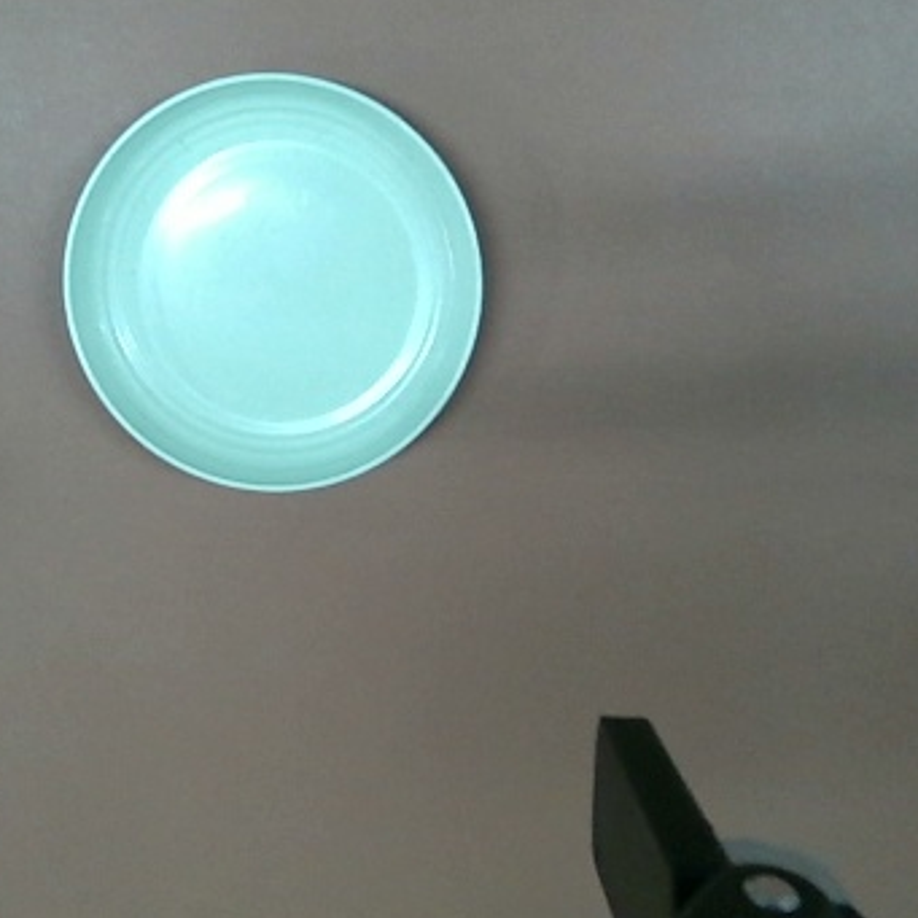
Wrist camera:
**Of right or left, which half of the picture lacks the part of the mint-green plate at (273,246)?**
right

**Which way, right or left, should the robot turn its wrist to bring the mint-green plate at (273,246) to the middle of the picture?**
left

